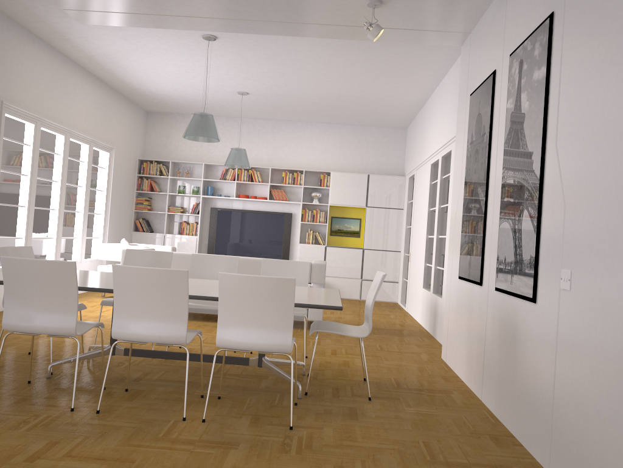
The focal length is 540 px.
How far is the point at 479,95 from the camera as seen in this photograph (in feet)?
15.9

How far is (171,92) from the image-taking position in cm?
938

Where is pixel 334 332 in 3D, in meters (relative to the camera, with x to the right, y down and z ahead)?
(0.18, 0.82, 4.05)

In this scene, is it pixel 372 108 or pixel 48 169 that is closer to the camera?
pixel 48 169

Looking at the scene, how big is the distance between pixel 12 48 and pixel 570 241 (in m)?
6.48

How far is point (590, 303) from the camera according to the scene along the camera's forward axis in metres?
2.59

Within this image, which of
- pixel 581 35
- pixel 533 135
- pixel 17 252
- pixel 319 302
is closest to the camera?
pixel 581 35

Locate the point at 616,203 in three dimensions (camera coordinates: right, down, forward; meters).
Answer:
(1.37, -0.08, 2.42)

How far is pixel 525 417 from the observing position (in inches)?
130

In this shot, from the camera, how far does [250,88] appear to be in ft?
28.7

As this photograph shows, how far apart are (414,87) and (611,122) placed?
5.75 meters

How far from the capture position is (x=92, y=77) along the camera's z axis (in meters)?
8.57

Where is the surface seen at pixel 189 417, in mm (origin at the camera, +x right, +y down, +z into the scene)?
(-763, 1218, 3373)

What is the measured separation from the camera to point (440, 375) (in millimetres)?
4945

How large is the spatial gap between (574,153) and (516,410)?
5.48ft

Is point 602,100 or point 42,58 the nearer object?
point 602,100

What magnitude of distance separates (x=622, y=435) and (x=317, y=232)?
8539mm

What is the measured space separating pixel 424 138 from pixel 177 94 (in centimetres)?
435

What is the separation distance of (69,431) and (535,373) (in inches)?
106

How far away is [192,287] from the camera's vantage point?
415cm

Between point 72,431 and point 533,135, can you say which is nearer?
point 72,431

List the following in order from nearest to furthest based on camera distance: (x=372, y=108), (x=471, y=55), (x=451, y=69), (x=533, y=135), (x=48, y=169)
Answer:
(x=533, y=135) → (x=471, y=55) → (x=451, y=69) → (x=48, y=169) → (x=372, y=108)

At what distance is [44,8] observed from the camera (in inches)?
237
